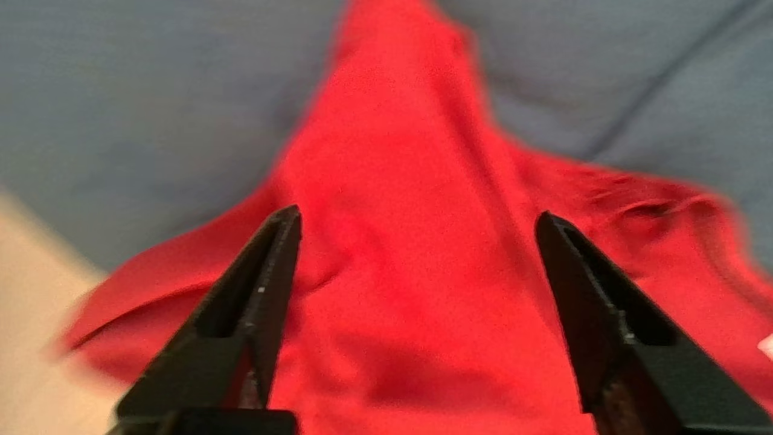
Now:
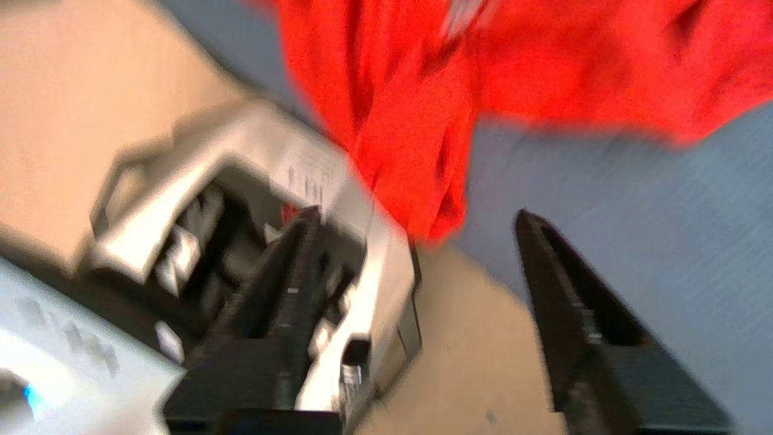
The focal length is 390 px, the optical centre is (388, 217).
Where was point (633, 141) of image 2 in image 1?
out of view
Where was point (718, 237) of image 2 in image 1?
out of view
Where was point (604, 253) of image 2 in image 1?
out of view
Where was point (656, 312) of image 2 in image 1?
out of view
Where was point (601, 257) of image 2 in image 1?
out of view
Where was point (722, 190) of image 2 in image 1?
out of view
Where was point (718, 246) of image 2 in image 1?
out of view
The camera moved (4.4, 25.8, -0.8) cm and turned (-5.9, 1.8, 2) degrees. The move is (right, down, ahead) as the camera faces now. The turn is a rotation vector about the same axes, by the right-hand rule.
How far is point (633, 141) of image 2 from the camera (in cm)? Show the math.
Same point in image 1: out of view, so can't triangulate
Depth: about 23.1 cm
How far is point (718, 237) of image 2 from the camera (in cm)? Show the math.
Same point in image 1: out of view, so can't triangulate
Depth: about 23.3 cm
